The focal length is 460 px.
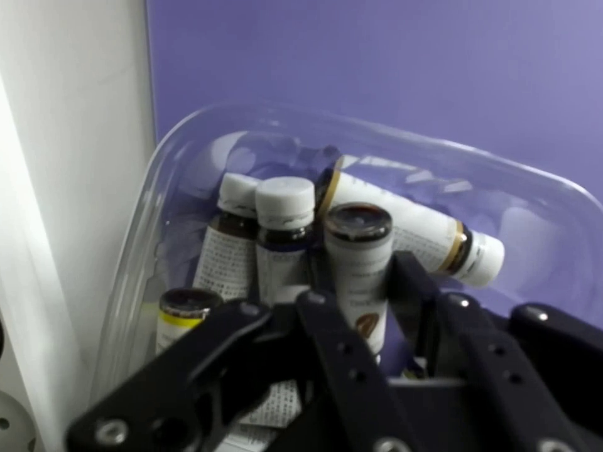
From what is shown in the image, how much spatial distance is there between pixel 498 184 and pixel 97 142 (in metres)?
0.17

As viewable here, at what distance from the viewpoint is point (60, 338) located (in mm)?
199

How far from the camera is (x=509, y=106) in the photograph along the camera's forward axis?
0.20 meters

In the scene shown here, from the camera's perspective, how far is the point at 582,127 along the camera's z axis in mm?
199

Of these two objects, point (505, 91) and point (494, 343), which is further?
point (505, 91)

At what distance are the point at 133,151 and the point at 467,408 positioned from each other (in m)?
0.17

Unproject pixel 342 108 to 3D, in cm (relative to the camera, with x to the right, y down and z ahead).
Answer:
(1.7, -4.9, 19.6)

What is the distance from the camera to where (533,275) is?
0.21 m

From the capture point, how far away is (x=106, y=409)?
0.08 metres

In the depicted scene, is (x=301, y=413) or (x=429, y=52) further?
(x=429, y=52)

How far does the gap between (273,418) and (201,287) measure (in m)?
0.07

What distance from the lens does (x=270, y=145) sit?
194mm

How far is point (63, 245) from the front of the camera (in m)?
0.20

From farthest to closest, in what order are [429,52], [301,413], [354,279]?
[429,52], [354,279], [301,413]

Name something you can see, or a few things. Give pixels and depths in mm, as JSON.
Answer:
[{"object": "white-capped bottle", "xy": [282, 242], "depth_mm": 168}, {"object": "tray", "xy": [453, 149], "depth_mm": 199}]

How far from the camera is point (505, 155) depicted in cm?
20.1

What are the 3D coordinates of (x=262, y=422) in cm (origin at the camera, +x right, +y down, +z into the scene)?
(-1.7, 8.5, 19.7)

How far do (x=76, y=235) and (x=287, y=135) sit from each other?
0.344 ft
